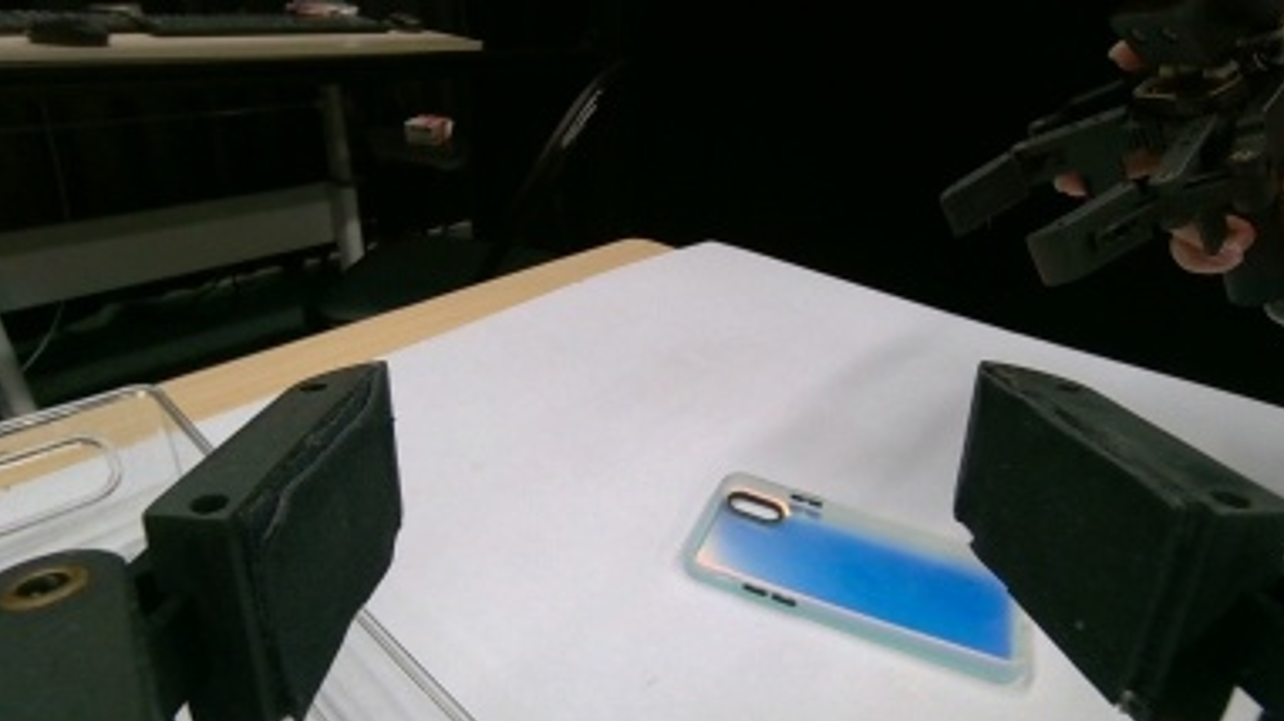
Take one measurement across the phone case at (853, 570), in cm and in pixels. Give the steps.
Physical size ~ 14.8 cm
Edges: (702, 519), (1024, 628)
Size in pixels = sqrt((1024 - 702)**2 + (628 - 519)**2) = 340 px
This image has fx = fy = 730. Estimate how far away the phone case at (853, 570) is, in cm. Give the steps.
Depth = focal length * physical size / size in pixels = 730 * 14.8 / 340 = 31.8 cm
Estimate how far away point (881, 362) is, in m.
0.537
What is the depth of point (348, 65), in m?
1.117
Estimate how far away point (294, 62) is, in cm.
105.1
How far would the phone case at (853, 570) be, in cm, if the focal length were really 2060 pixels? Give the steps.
Depth = focal length * physical size / size in pixels = 2060 * 14.8 / 340 = 89.7 cm
